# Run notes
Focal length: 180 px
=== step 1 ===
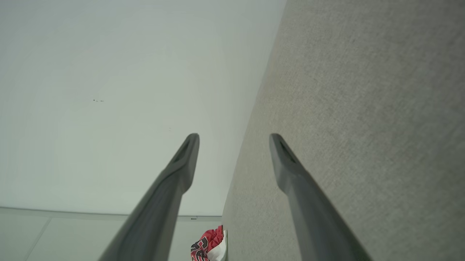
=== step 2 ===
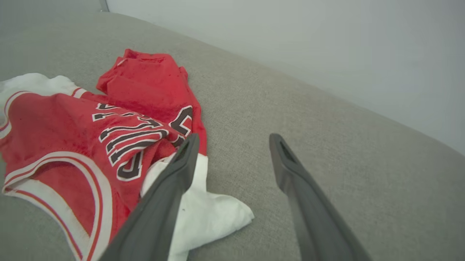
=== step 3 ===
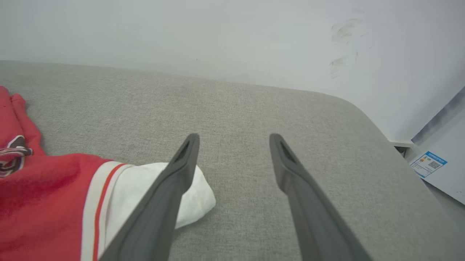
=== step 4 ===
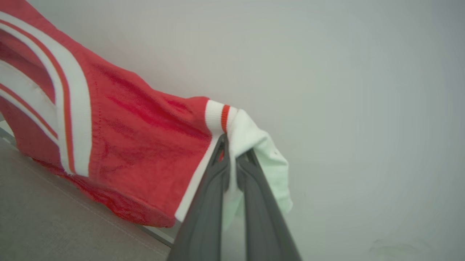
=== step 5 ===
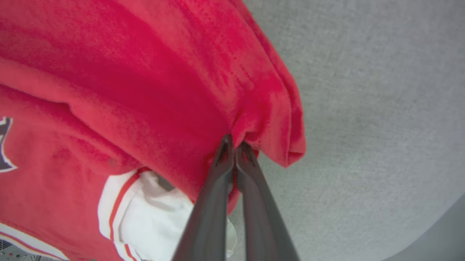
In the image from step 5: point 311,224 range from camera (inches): 6.7
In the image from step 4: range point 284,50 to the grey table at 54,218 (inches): 15.5
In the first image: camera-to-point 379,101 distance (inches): 5.0
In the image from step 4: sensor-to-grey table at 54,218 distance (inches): 9.3
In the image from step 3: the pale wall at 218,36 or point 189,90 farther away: pale wall at 218,36
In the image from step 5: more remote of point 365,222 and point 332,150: point 365,222
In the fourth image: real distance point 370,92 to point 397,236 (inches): 12.5
